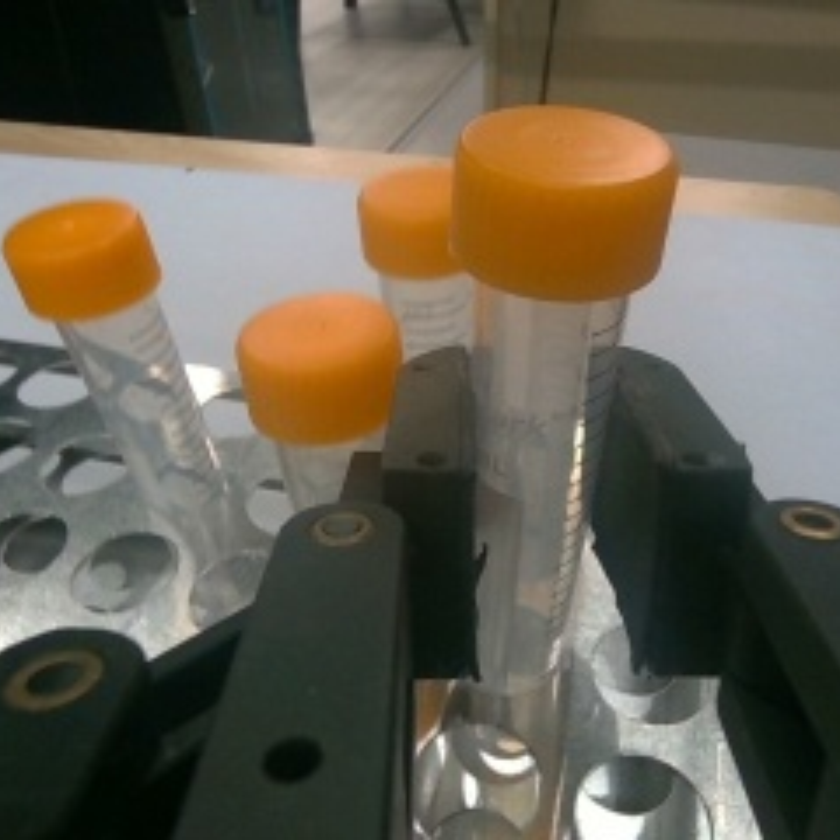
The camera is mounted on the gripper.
Operator: For a 0.009 meters opening, is the orange cap located at (78,253) narrow enough? Answer in JSON.
Robot: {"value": false}
Operator: Say the depth of the orange cap located at (78,253). Use metres. Answer in JSON.
Robot: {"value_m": 0.112}
